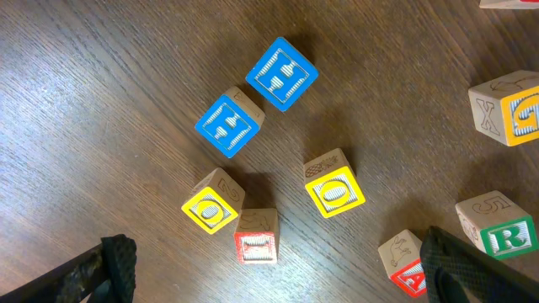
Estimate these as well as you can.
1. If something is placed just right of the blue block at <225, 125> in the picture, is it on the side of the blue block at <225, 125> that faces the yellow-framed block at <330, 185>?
Yes.
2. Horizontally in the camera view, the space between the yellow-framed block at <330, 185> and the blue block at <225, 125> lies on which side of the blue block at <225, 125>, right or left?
Right.
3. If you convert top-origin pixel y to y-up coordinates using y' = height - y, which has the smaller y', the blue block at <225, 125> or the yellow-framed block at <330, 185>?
The yellow-framed block.
